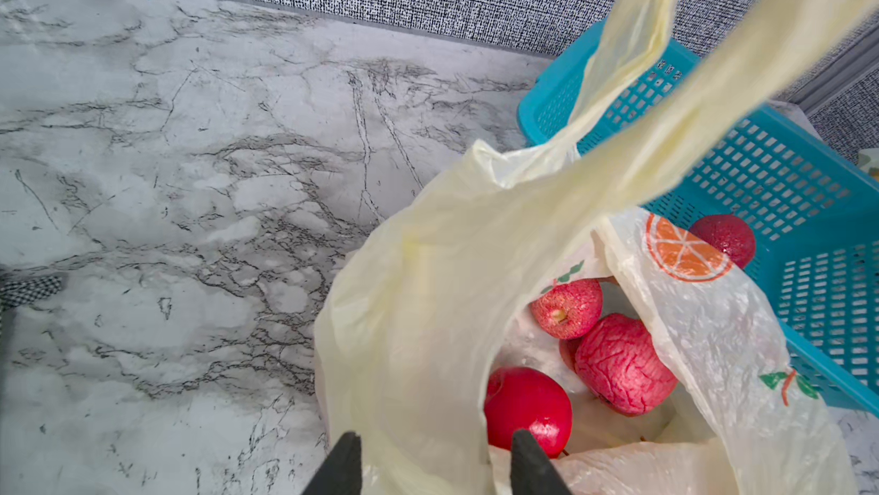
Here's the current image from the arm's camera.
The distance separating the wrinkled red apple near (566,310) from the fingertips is 19.5 centimeters.
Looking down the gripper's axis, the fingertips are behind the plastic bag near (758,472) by 5.7 centimeters.
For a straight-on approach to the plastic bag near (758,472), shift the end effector 17.6 centimeters to the right and 10.1 centimeters down.
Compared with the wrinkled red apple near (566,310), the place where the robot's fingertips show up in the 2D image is lower.
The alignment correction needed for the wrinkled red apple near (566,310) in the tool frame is 9.9 centimeters to the right and 7.1 centimeters down.
